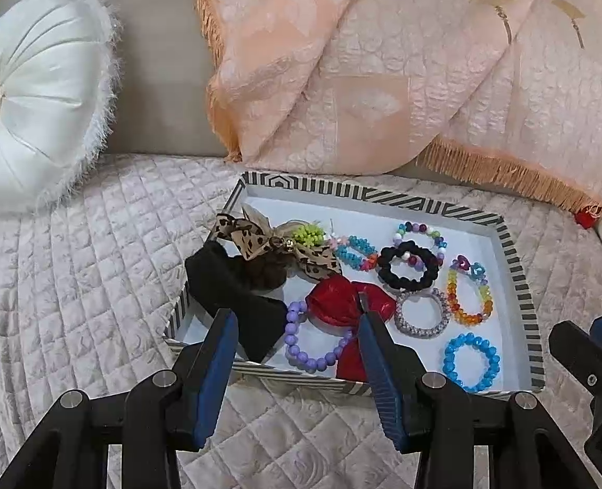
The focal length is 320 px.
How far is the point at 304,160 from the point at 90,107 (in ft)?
1.025

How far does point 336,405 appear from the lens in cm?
23.6

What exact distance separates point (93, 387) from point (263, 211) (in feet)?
0.882

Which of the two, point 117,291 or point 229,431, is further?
point 117,291

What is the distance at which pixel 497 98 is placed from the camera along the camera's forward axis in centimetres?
34.0

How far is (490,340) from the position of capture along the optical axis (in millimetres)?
272

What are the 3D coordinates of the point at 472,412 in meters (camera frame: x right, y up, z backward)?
(0.042, -0.041, -0.063)

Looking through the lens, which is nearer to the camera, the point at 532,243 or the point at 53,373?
the point at 53,373

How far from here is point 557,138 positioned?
35.9 cm

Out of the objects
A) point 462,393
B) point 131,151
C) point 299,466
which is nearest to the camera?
point 462,393

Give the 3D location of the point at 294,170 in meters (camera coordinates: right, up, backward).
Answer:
(-0.009, 0.104, -0.446)

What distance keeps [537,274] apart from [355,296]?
261 millimetres

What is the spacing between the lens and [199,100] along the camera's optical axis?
0.444m

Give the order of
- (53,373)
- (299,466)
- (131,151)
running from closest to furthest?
(299,466) < (53,373) < (131,151)

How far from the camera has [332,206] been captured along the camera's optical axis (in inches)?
15.33

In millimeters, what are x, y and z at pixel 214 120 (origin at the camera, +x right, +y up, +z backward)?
(-114, 163, -397)

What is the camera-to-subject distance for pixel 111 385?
0.751 ft

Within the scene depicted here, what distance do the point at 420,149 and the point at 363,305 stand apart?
24.4 centimetres

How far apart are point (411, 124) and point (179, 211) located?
1.024 feet

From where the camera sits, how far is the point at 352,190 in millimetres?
371

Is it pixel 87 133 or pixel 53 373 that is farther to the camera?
pixel 87 133

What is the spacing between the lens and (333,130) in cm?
41.3

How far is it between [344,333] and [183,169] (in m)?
0.343
